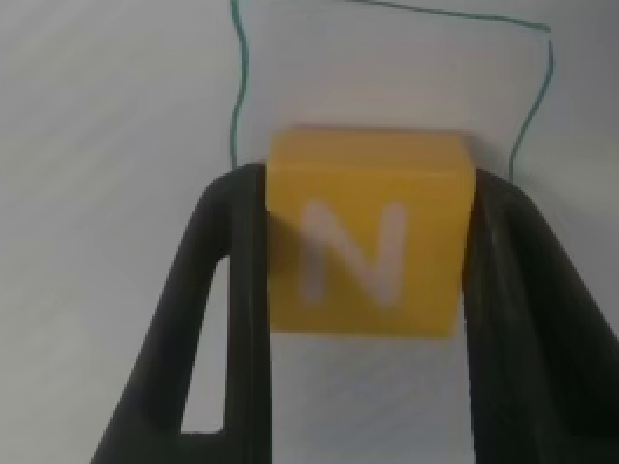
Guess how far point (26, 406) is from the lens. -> About 14.8 cm
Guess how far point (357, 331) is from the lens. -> About 12.2 cm
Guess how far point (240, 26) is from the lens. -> About 11.7 cm
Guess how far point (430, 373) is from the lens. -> About 14.5 cm
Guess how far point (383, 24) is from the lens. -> About 11.7 cm
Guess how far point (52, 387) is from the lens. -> About 14.6 cm
